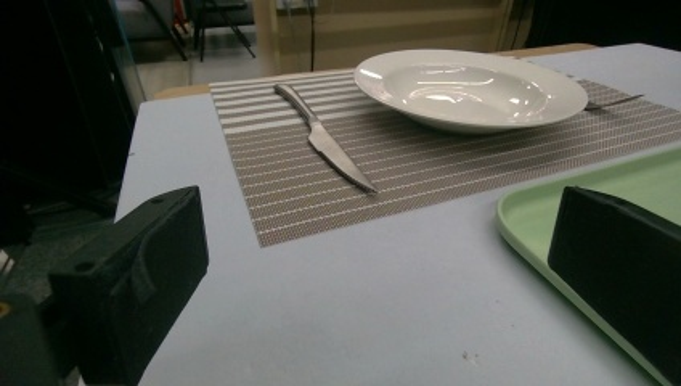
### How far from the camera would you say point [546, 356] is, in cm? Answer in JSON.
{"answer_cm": 15.0}

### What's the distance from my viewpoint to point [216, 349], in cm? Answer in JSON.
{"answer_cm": 15.1}

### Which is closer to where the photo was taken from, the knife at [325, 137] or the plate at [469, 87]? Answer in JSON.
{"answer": "knife"}

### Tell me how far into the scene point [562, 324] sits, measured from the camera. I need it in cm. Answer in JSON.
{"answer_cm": 16.3}

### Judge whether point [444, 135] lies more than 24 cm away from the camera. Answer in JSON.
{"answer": true}

